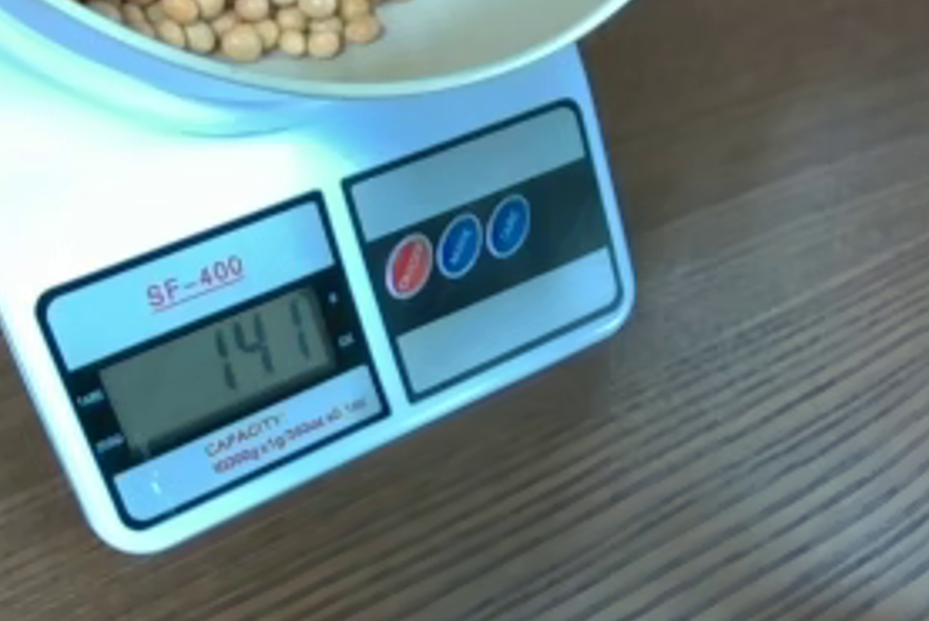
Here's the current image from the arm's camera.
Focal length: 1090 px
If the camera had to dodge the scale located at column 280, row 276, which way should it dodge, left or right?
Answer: right
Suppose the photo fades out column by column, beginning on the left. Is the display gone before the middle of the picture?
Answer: yes
